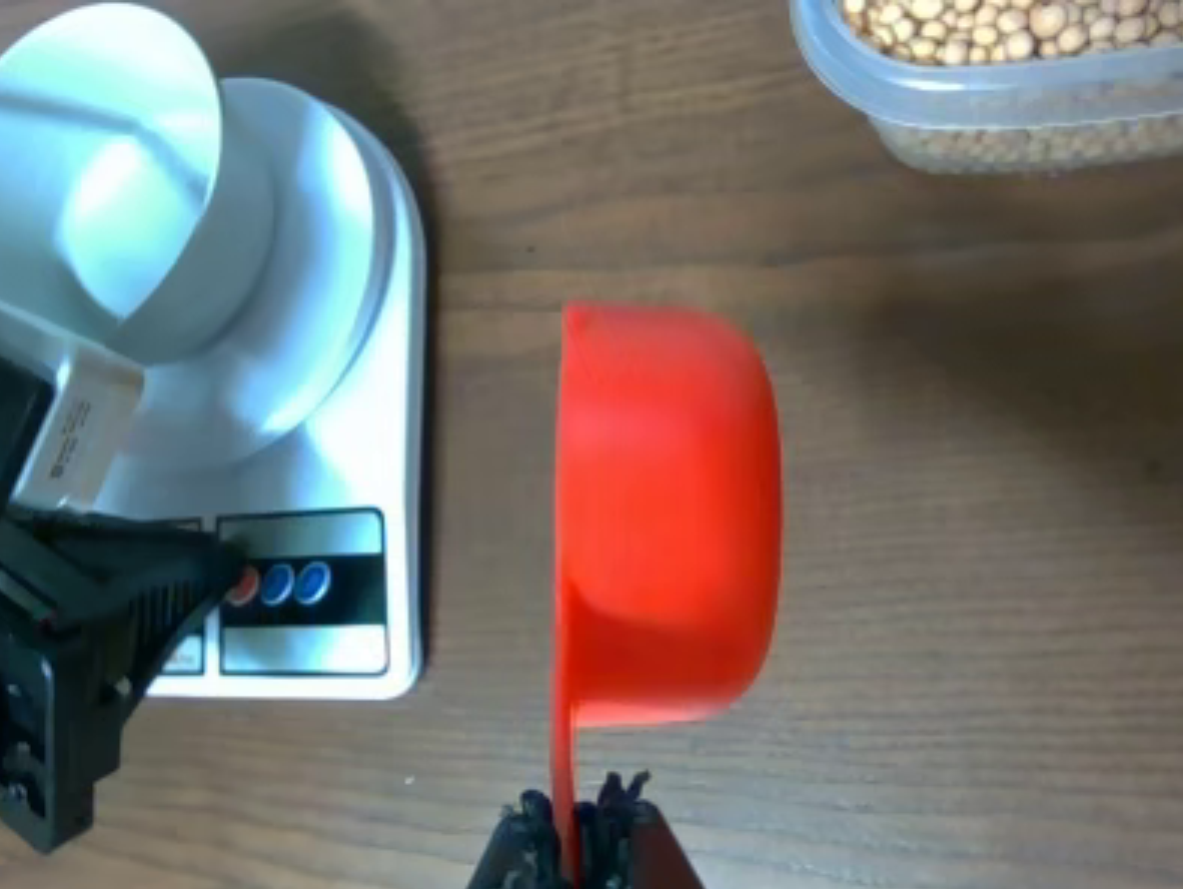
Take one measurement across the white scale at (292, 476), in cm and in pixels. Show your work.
Real span ≈ 21.4 cm
Edge pixels: (258, 695), (264, 82)
Span in the image = √((264 − 258)² + (695 − 82)²) = 613 px
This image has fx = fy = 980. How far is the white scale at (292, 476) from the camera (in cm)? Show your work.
Depth = focal length × real span / span in the image = 980 × 21.4 / 613 = 34.2 cm
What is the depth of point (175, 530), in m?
0.312
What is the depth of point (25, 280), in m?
0.340
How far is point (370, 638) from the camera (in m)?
0.319
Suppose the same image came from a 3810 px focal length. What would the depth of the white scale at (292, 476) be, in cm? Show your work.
Depth = focal length × real span / span in the image = 3810 × 21.4 / 613 = 133.0 cm
